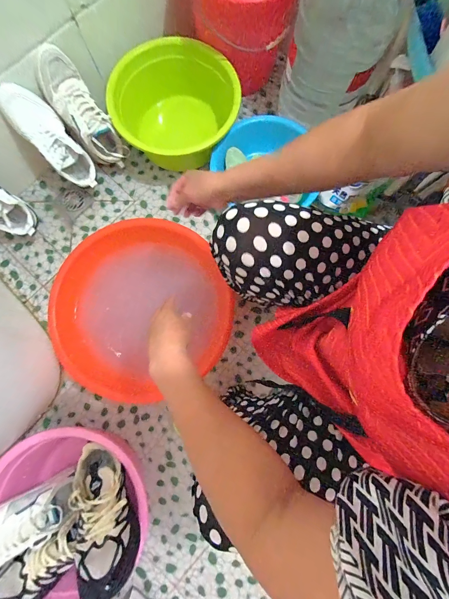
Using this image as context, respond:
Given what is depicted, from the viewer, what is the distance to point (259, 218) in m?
0.32

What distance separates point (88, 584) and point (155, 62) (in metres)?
1.33

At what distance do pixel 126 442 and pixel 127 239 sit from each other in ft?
1.94

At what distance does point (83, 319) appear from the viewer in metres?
0.70

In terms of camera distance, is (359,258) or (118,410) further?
(118,410)

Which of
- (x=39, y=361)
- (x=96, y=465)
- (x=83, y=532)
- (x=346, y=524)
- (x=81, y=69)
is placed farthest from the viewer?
(x=81, y=69)

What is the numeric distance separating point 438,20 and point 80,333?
1.06 m

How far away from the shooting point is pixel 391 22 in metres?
0.65

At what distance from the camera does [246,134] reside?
2.811 feet

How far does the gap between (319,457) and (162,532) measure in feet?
2.26

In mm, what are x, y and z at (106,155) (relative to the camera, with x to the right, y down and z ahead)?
(-368, -448, 807)

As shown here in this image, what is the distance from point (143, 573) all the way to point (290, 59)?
59.32 inches

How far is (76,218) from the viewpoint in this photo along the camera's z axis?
0.88 meters

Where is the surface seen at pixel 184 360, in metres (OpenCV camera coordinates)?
(-0.052, 0.080, 0.340)

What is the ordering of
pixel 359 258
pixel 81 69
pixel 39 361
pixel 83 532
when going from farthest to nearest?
1. pixel 81 69
2. pixel 39 361
3. pixel 83 532
4. pixel 359 258

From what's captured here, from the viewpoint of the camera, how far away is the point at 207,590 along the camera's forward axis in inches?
28.54

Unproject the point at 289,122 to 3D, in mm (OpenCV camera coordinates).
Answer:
(207, -566, 829)

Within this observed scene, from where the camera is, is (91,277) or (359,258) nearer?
(359,258)

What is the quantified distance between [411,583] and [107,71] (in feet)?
3.95

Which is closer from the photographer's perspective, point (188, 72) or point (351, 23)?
point (351, 23)

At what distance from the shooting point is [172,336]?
36.6 cm

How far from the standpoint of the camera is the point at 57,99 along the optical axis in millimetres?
711

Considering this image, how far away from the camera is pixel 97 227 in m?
0.88
